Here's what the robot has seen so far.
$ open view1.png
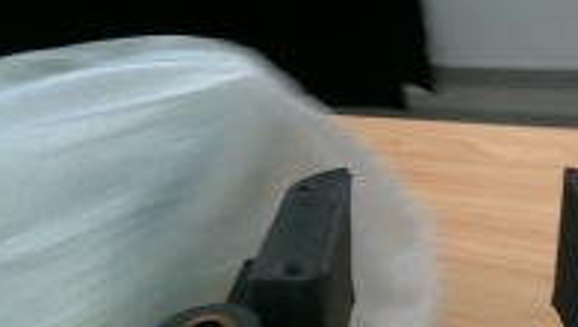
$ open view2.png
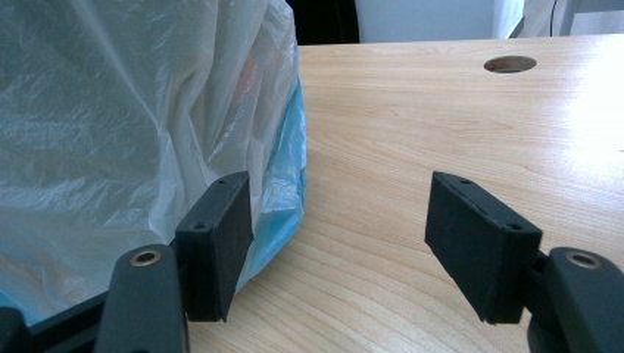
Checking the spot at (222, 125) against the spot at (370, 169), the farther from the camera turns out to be the spot at (370, 169).
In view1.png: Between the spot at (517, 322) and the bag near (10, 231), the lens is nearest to the bag near (10, 231).
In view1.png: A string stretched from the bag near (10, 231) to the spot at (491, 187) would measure 36 cm.
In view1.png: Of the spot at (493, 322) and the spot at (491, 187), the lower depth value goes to the spot at (493, 322).
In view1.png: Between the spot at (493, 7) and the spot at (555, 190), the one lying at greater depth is the spot at (493, 7).
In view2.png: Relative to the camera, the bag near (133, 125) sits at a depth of 12 cm.
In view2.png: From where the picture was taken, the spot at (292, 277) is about 19 cm away.
